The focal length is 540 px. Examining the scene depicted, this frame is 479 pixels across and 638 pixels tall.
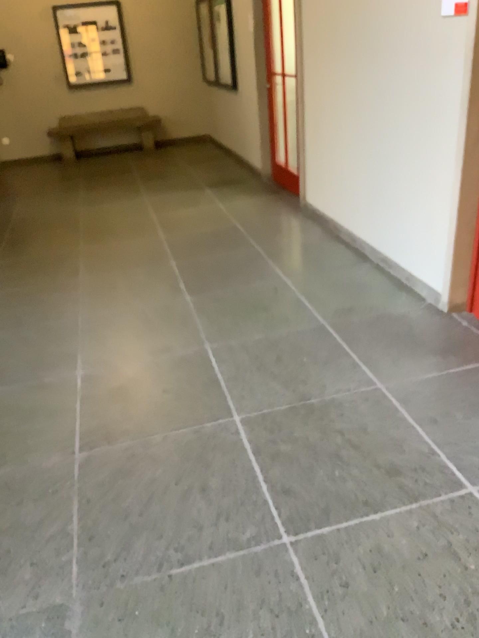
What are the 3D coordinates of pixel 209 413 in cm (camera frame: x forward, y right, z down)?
(244, -13, 46)

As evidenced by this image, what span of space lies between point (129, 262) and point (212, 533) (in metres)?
2.80

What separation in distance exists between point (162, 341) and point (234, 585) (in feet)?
5.34

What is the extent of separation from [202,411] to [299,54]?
356 centimetres

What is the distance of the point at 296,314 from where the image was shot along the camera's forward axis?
10.6 feet

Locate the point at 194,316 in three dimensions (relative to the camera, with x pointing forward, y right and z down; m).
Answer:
(3.32, -0.27, 0.03)

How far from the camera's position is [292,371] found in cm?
269

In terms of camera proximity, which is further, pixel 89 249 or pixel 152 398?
pixel 89 249

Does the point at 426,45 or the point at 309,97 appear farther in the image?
the point at 309,97

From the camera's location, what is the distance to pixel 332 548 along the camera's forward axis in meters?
1.74

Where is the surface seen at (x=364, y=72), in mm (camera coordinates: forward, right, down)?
(3523, 826, -1575)

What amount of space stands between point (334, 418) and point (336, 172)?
99.4 inches

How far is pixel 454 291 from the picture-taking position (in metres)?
2.99

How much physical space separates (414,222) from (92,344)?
80.5 inches

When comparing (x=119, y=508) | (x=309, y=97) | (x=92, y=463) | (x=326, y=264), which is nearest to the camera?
(x=119, y=508)

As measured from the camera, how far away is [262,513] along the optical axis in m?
1.89

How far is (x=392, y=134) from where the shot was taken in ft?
10.9

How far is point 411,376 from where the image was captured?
101 inches

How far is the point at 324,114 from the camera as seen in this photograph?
4340 mm

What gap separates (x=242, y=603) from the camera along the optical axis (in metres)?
1.60

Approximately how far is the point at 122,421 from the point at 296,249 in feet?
7.35

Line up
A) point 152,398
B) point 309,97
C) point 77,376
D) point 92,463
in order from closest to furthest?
point 92,463 → point 152,398 → point 77,376 → point 309,97

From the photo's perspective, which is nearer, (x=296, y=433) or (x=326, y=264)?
(x=296, y=433)
